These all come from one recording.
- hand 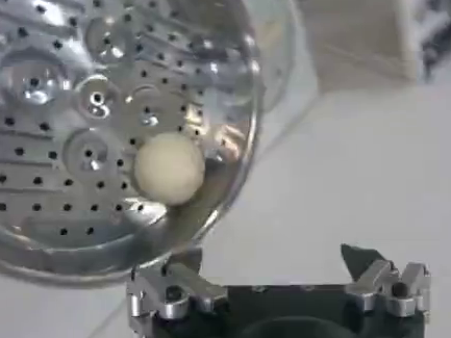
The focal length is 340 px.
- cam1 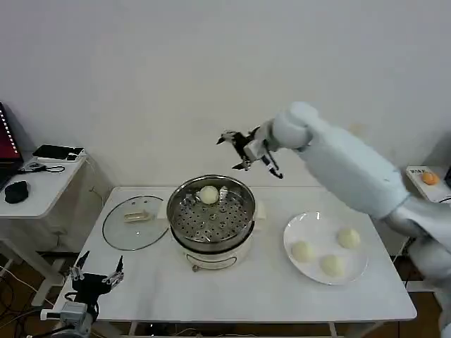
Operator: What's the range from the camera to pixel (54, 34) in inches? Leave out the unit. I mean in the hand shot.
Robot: 11.3
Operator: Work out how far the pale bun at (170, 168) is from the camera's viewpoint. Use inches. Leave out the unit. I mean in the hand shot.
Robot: 13.3
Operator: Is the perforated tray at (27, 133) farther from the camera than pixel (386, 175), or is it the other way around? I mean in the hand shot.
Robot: pixel (386, 175)
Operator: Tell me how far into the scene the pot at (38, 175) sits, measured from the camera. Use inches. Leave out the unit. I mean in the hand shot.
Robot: 11.7
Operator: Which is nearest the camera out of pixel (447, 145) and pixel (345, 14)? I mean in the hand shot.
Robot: pixel (447, 145)
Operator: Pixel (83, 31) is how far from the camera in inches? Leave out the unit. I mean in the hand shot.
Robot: 11.9
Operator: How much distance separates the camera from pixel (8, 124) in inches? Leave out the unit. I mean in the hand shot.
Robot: 10.9
